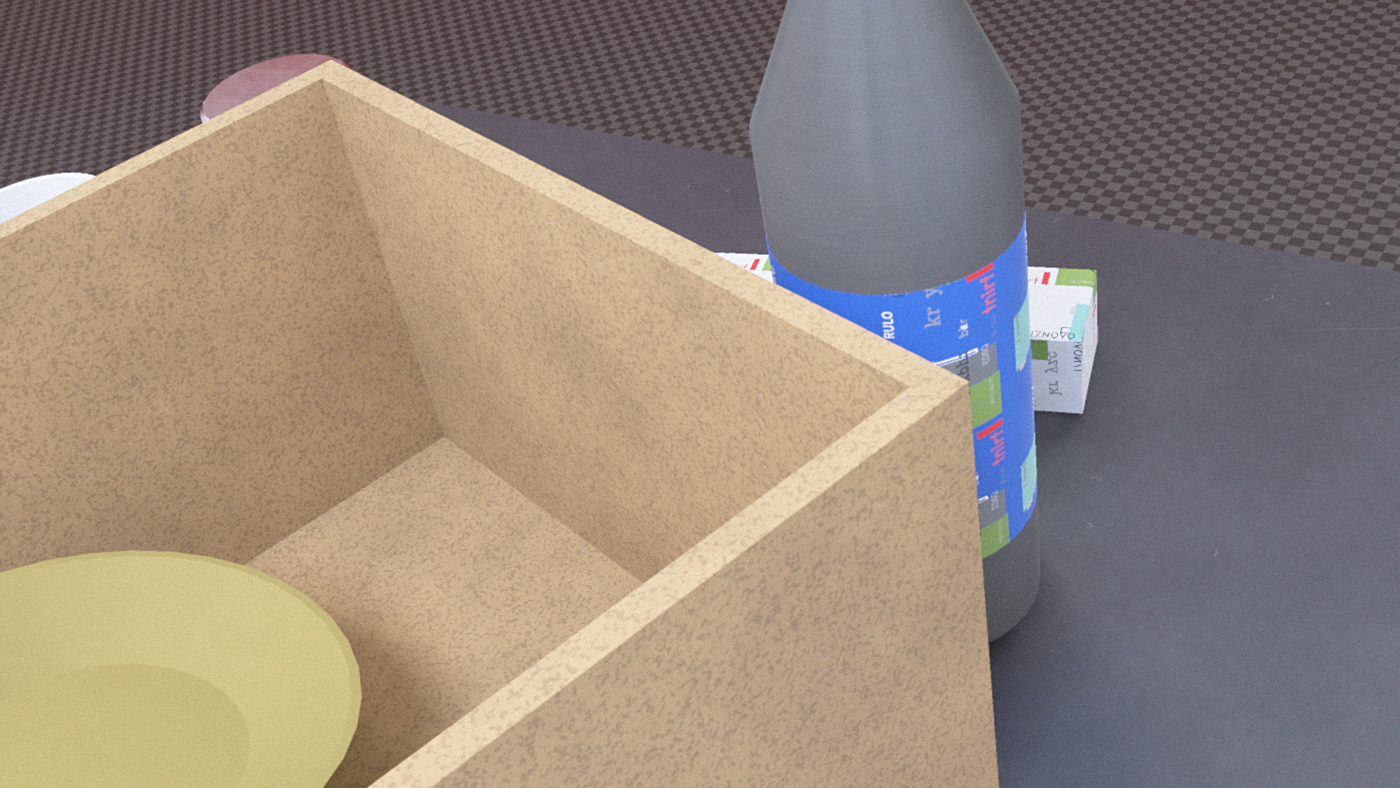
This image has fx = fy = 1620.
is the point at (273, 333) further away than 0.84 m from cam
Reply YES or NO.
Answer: NO
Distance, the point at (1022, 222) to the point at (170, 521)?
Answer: 0.333 m
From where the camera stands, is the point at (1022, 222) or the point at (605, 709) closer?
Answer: the point at (605, 709)
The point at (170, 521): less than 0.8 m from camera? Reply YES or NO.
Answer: YES
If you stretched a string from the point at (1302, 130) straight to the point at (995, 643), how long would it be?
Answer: 1.570 m
